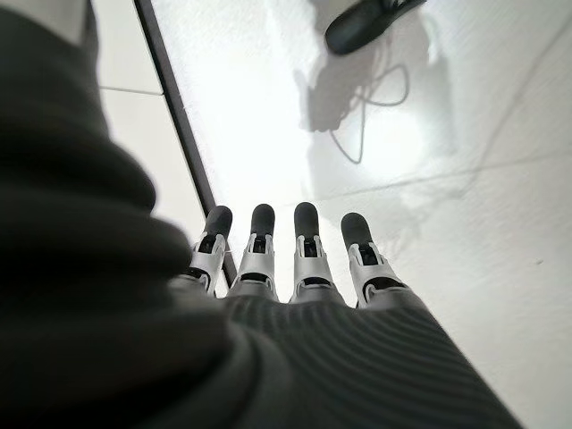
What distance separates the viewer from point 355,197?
0.585m

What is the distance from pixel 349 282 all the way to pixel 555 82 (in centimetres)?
50.5

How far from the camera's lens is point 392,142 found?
0.528 m

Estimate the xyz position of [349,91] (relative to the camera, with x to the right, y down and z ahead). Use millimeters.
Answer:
(171, -248, 528)

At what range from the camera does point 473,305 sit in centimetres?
55.7

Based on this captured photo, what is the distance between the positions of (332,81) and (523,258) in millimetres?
495

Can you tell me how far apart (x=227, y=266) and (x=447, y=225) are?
1.637ft

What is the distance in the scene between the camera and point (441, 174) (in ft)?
1.675

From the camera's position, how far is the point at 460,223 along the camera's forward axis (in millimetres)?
522

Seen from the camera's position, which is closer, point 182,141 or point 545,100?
point 545,100

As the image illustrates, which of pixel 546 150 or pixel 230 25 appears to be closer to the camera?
pixel 546 150

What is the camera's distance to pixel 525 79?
0.419m

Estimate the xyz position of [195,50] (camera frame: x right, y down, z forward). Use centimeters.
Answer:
(-15.4, -37.8, 60.5)

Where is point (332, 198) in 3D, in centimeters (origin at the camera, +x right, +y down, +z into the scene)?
(15.8, -4.0, 60.1)

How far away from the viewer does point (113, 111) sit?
1.460 ft

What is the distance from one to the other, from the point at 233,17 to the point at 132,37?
21.0cm

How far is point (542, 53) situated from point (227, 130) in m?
0.570

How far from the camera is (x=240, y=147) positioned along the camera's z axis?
0.637 metres

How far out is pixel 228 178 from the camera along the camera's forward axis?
2.188 feet

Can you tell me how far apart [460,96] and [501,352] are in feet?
1.752
